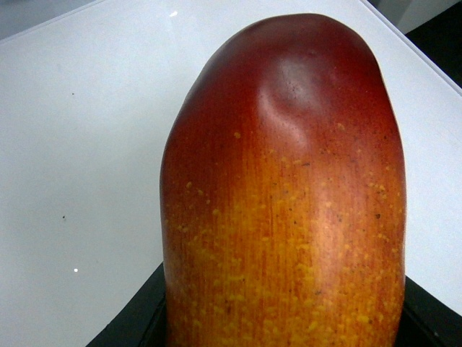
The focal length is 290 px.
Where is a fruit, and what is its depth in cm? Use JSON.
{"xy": [283, 186], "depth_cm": 5.7}
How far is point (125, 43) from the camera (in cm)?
19.7
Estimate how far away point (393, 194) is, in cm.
6.2
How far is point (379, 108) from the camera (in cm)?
6.5
